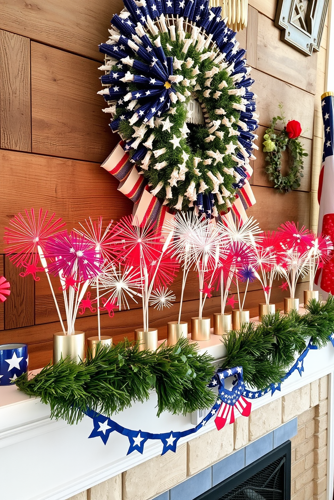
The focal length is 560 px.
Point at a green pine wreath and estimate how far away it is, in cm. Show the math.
Position in the image: (168, 100)
Edge pixels: (147, 4), (218, 213)
Span in the image = √((218 - 147)² + (213 - 4)²) = 221 px
Actual span ≈ 59.6 cm
Distance = focal length · actual span / span in the image = 560 · 59.6 / 221 = 151.0 cm
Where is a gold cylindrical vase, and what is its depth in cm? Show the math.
Position in the image: (69, 346)
Edge pixels: (53, 350), (84, 343)
Span in the image = √((84 - 53)² + (350 - 343)²) = 32 px
Actual span ≈ 6.7 cm
Distance = focal length · actual span / span in the image = 560 · 6.7 / 32 = 117.2 cm
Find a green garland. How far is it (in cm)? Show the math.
Position in the image: (125, 380)
Edge pixels: (21, 389), (212, 373)
Span in the image = √((212 - 21)² + (389 - 373)²) = 192 px
Actual span ≈ 41.3 cm
Distance = focal length · actual span / span in the image = 560 · 41.3 / 192 = 120.5 cm
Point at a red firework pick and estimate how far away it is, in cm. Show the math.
Position in the image: (30, 236)
Edge pixels: (9, 259), (52, 213)
Span in the image = √((52 - 9)² + (259 - 213)²) = 63 px
Actual span ≈ 14.1 cm
Distance = focal length · actual span / span in the image = 560 · 14.1 / 63 = 125.3 cm
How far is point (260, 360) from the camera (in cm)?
154.1
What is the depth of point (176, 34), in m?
1.51
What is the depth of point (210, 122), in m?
1.60
